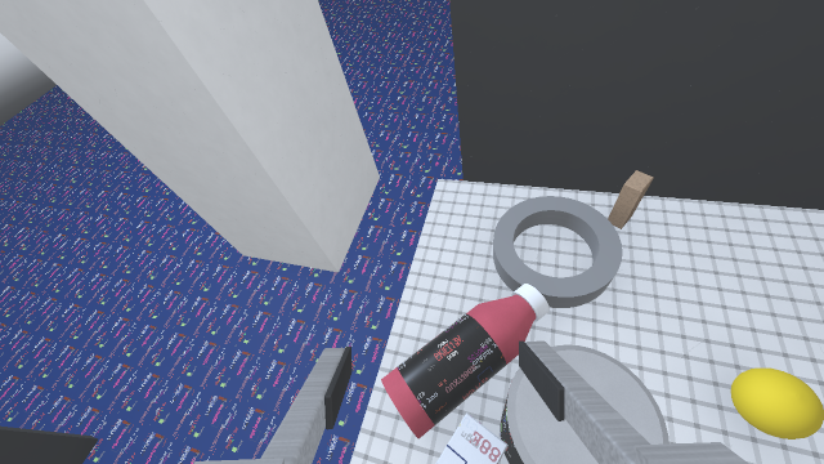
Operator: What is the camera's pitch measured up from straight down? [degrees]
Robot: 37
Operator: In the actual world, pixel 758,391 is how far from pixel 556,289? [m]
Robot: 0.136
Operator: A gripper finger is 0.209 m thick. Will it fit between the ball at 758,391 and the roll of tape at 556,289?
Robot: no
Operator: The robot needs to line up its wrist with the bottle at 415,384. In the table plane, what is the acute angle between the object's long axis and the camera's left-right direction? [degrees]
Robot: 35
